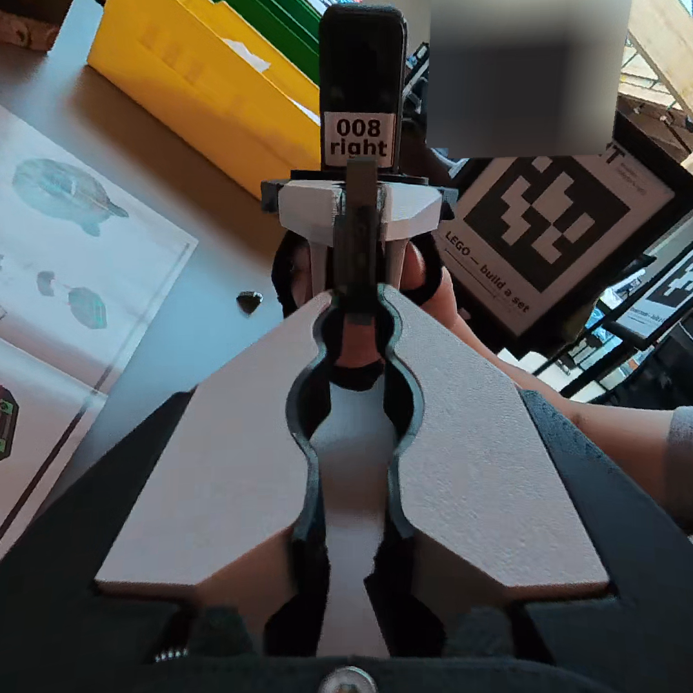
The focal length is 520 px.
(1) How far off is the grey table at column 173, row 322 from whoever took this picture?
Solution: About 32.1 cm.
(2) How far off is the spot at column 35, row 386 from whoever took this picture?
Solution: About 21.7 cm.
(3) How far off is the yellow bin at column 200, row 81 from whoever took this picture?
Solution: About 48.9 cm.
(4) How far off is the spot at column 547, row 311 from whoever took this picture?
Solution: About 71.1 cm.
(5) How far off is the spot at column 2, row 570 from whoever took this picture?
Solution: About 6.8 cm.
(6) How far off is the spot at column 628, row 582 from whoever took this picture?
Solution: About 6.3 cm.
